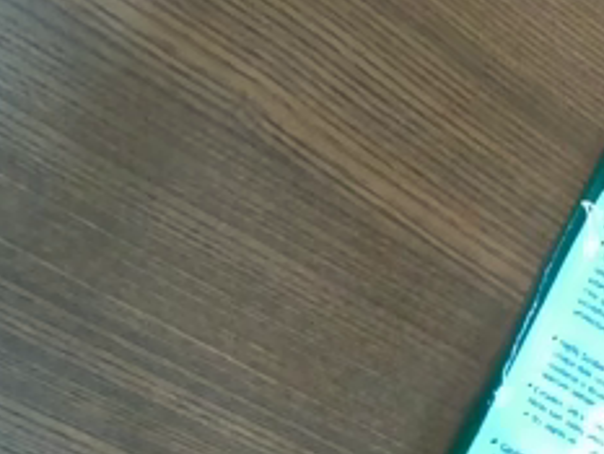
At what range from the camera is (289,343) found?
0.234 meters

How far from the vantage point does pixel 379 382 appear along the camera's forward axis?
0.239 metres

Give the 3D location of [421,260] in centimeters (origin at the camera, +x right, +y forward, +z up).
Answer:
(3.4, 24.0, -1.0)

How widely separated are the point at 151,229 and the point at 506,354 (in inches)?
4.23

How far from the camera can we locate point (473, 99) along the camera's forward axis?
0.242 meters

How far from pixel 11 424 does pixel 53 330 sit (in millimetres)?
27

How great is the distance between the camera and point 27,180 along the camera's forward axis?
0.722ft

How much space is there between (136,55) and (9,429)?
0.340ft

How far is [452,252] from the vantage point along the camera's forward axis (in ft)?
0.793

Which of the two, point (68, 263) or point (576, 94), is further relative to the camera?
point (576, 94)

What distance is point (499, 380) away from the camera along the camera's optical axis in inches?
9.48

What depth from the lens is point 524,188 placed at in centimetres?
24.6

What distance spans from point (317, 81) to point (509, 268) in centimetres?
7.8

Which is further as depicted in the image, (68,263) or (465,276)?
(465,276)

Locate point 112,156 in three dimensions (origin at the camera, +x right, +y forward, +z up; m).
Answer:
(-0.050, 0.224, 0.018)

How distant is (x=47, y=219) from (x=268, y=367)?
0.233ft

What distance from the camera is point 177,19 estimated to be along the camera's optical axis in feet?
0.743

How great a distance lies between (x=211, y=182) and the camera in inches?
9.00

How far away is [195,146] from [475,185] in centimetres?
8.1

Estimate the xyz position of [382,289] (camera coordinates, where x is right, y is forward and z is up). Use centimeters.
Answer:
(2.3, 23.8, -1.8)
